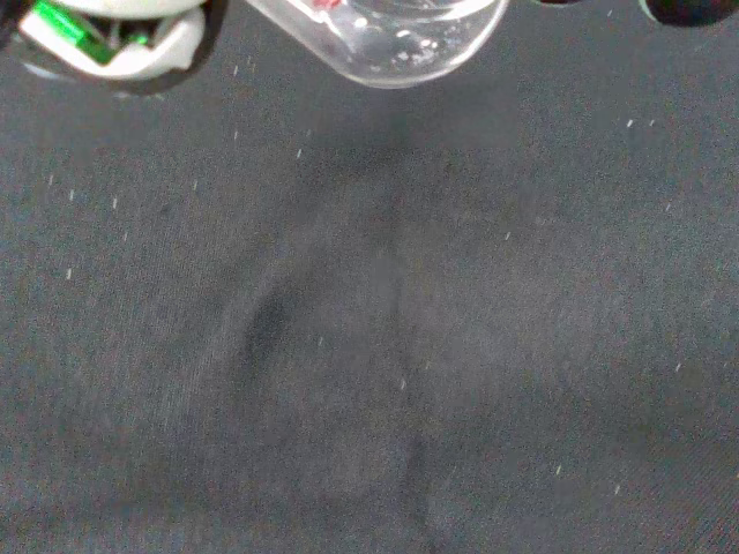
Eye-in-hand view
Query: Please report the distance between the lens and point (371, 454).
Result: 161 mm
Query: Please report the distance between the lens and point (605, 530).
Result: 154 mm
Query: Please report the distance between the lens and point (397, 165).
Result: 217 mm
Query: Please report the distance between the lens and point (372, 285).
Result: 189 mm
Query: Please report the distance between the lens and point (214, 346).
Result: 173 mm
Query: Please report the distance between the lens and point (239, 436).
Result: 161 mm
